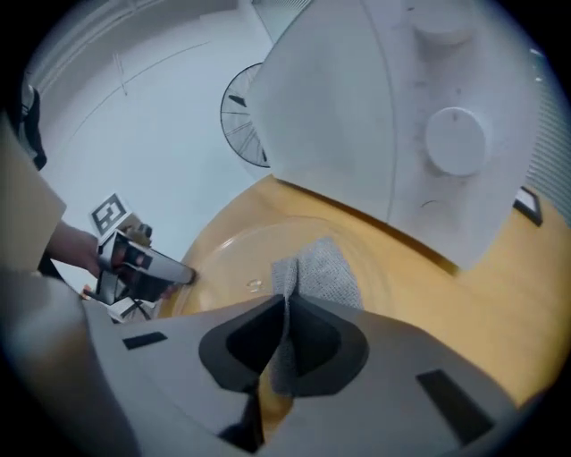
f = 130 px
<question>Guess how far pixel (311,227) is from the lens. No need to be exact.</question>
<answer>18 cm</answer>
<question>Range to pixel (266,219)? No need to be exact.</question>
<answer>26 cm</answer>
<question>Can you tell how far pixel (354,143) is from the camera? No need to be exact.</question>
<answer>11 cm</answer>
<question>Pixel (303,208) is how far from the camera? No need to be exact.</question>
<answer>25 cm</answer>
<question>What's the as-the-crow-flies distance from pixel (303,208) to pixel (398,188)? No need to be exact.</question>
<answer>17 cm</answer>
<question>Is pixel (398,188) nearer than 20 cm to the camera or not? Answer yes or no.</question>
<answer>yes</answer>
